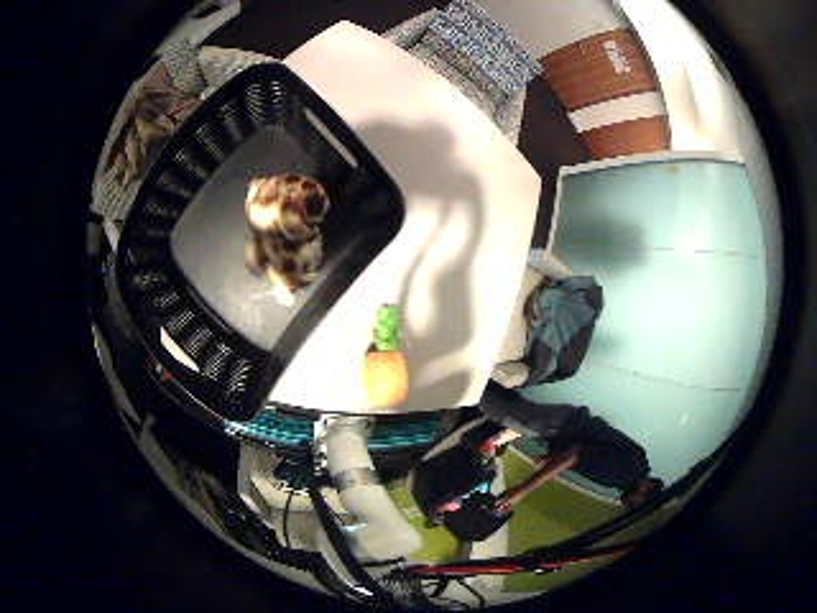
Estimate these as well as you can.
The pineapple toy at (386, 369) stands 0.082 meters high.
